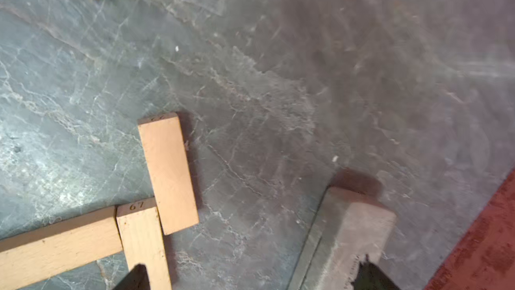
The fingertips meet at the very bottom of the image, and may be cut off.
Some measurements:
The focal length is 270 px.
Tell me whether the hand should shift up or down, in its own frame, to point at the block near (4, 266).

Down

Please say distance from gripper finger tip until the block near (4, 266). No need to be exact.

About 0.15 meters

